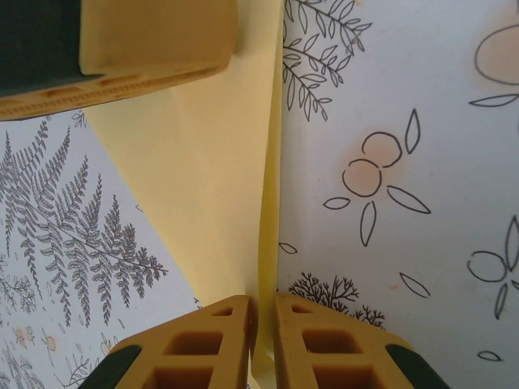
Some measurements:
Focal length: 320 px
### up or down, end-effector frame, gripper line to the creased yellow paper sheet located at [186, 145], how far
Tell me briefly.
Target offset 4.0 cm up.

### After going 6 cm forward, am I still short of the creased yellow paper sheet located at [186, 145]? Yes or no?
No

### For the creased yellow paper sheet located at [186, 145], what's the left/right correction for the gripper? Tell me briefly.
From here, 2.5 cm left.

